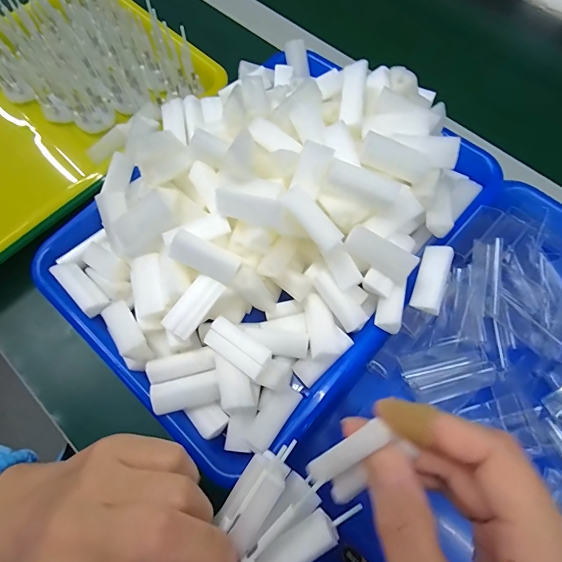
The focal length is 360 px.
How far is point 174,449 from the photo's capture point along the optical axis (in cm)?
18.1

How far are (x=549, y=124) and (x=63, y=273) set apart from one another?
1355mm

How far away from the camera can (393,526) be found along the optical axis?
133mm

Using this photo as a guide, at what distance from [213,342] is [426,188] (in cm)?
18.2

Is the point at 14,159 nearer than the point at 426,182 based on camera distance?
No

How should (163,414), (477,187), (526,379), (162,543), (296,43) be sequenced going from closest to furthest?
(162,543) → (163,414) → (526,379) → (477,187) → (296,43)

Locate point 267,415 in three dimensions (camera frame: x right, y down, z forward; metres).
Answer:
(-0.009, 0.089, 0.236)

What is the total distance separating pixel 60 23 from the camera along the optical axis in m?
0.332

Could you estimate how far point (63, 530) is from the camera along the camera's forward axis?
0.151 m

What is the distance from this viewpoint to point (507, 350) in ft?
0.883

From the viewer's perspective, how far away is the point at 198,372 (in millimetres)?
247

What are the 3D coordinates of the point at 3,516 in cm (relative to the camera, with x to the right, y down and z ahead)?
(-14.9, 12.7, 19.2)

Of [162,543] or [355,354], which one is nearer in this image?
[162,543]

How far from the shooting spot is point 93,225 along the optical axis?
0.302m

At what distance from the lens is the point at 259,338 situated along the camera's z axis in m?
0.257

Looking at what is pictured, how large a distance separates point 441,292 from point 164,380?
0.198m

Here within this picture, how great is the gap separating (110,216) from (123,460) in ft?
0.552

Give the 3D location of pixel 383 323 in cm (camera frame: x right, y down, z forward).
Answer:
(6.8, 2.8, 23.9)

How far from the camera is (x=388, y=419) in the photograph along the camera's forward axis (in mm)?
156

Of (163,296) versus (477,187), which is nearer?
(163,296)

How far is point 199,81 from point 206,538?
369 mm

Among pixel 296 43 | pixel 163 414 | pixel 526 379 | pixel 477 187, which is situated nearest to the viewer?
pixel 163 414

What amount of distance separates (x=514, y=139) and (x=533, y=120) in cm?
6.6
